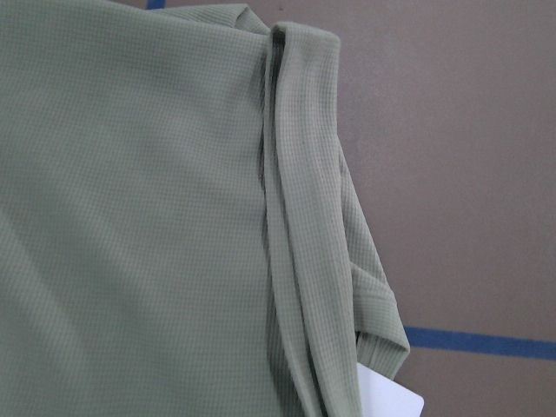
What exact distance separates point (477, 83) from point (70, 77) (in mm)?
245

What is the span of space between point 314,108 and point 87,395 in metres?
0.179

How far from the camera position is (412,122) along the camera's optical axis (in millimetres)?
245

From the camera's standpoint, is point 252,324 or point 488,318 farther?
point 488,318

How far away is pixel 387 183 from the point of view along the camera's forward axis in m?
0.232

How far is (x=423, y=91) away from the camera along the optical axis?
252 millimetres

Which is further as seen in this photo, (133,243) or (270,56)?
(270,56)

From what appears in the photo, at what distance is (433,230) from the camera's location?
9.03 inches

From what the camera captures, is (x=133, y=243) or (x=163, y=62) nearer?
(x=133, y=243)

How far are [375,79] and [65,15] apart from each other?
18.3 centimetres

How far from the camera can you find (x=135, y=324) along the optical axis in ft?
0.617

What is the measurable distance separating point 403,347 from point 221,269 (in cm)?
10.1

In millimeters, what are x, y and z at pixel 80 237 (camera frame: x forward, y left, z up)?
(197, 97, -15)

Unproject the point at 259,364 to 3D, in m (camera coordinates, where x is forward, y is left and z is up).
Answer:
(0.193, 0.009, -0.076)

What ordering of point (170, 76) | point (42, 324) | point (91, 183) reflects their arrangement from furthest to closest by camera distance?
1. point (170, 76)
2. point (91, 183)
3. point (42, 324)

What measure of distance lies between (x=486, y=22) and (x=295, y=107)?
16.0cm

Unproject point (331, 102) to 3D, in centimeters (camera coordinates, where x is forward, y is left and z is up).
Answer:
(22.5, -2.9, 5.9)

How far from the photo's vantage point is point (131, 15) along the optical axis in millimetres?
220

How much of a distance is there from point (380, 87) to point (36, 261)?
0.213 meters

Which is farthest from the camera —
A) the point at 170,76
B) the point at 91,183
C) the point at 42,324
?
the point at 170,76

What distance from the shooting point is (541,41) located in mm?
277

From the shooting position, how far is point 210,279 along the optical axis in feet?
0.668

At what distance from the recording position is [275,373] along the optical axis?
0.193 m
